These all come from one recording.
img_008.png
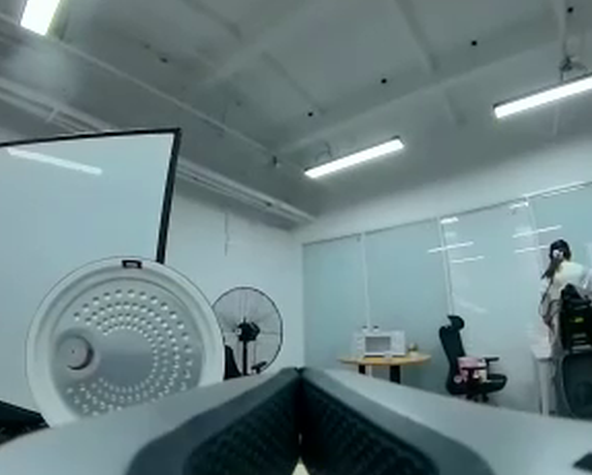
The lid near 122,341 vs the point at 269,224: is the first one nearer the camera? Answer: yes
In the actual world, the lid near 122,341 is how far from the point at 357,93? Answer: 3.75 m
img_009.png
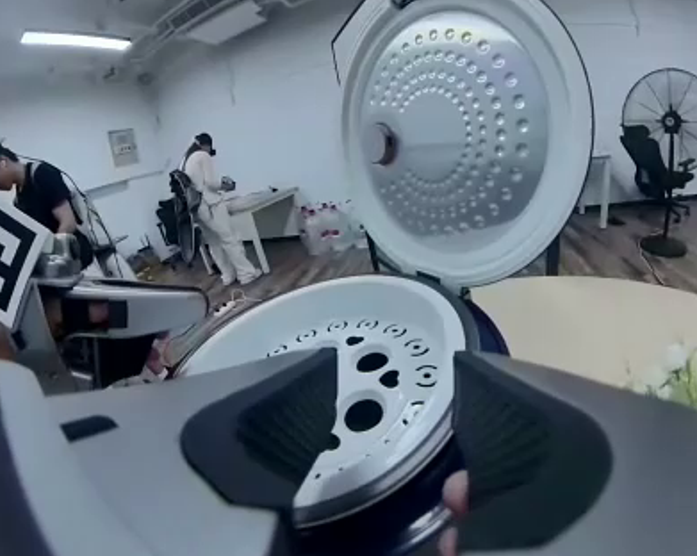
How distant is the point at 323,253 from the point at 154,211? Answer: 3.13 m
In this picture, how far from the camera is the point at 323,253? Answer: 2.96 m
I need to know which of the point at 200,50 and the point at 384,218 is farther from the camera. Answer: the point at 200,50
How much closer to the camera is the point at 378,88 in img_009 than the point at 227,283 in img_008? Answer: 3.62 m
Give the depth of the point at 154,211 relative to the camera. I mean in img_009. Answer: 3.91 m
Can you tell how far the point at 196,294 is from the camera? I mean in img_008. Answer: 0.41 m
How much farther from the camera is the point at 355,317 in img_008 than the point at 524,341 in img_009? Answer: 3.69 m
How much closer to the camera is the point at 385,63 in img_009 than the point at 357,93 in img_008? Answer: 3.27 m
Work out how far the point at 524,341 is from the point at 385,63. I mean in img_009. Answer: 0.46 m
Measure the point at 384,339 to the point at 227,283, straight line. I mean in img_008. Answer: 1.98 m
